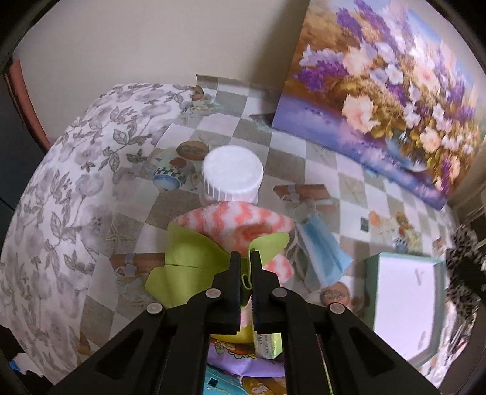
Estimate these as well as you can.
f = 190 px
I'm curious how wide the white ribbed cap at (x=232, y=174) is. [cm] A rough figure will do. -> 5 centimeters
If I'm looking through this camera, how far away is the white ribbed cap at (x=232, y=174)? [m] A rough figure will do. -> 0.14 meters
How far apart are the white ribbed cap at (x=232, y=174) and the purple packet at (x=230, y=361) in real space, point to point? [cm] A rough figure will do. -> 16 centimeters
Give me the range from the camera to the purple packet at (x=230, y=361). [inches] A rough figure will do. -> 5 inches
